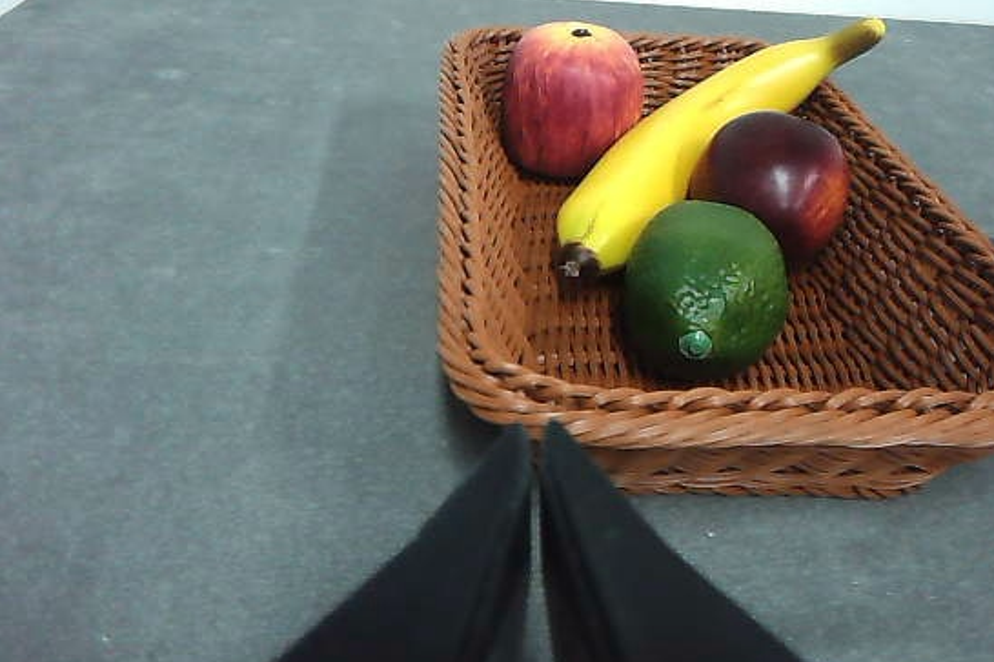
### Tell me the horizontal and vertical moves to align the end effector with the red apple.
right by 0.6 inches, then up by 0.1 inches

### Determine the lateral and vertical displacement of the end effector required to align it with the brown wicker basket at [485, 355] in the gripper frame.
left by 0.6 inches, then down by 1.3 inches

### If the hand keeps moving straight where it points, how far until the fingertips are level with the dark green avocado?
around 5.6 inches

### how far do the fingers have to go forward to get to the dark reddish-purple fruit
around 8.3 inches

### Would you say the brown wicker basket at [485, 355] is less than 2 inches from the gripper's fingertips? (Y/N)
N

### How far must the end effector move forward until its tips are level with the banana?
around 10.3 inches

